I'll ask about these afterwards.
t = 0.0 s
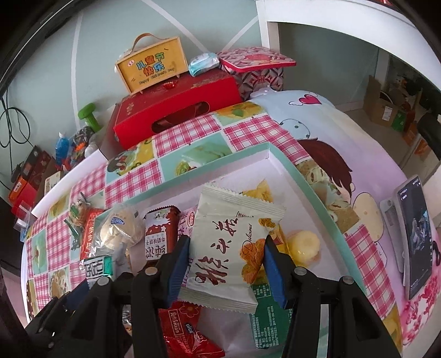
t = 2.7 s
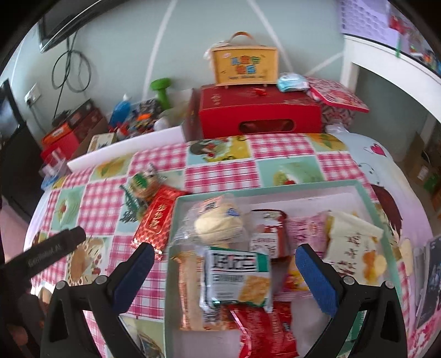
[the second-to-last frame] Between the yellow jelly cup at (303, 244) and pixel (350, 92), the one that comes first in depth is the yellow jelly cup at (303, 244).
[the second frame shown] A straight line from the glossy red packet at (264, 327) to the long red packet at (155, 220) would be 0.203 m long.
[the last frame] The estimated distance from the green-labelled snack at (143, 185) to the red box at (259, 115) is 0.313 m.
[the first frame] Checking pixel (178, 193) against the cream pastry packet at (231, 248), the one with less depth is the cream pastry packet at (231, 248).
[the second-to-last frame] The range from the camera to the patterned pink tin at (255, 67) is 0.341 m.
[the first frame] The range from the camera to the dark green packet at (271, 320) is 0.114 m.
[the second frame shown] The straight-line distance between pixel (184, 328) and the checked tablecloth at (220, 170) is 0.245 m.
